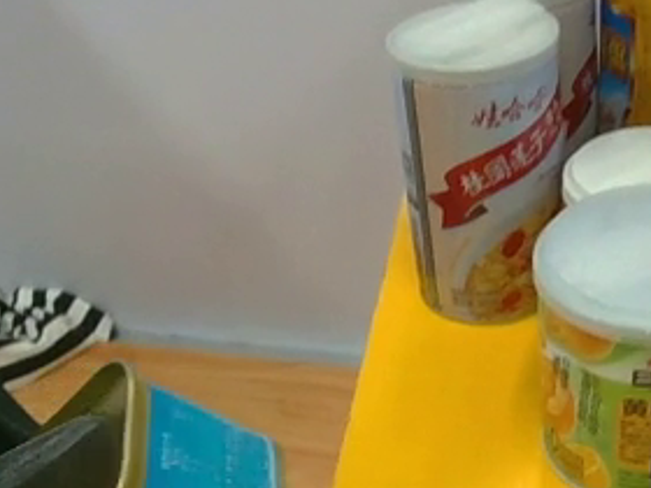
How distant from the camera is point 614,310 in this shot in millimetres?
253

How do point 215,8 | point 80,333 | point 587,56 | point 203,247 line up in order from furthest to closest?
point 80,333
point 203,247
point 215,8
point 587,56

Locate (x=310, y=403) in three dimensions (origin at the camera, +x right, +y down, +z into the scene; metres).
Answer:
(-0.013, 0.155, 0.874)

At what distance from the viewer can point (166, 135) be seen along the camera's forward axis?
34.23 inches

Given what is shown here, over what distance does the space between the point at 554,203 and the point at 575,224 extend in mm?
82

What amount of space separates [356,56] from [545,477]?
500 millimetres

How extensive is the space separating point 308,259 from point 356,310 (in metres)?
0.072

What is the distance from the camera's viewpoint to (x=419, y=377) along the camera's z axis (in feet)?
1.211

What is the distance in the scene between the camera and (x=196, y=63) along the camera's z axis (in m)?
0.811

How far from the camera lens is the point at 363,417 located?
1.168 ft

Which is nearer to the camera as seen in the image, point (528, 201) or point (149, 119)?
point (528, 201)

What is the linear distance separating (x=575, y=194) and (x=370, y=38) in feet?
1.423

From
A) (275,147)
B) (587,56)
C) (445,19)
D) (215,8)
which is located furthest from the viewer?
(275,147)

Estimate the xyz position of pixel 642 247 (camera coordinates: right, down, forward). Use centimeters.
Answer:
(9.8, 0.1, 27.2)

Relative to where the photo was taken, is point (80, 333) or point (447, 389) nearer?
point (447, 389)

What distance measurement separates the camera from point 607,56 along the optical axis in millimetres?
394

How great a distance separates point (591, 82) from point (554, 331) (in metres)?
0.168

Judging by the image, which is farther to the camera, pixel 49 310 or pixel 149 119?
pixel 49 310

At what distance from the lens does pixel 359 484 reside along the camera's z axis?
32.7cm

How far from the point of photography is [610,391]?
0.876 feet

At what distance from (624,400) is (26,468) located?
7.68 inches

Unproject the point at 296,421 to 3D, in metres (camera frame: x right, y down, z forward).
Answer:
(-0.027, 0.170, 0.859)

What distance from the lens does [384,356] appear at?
0.384m
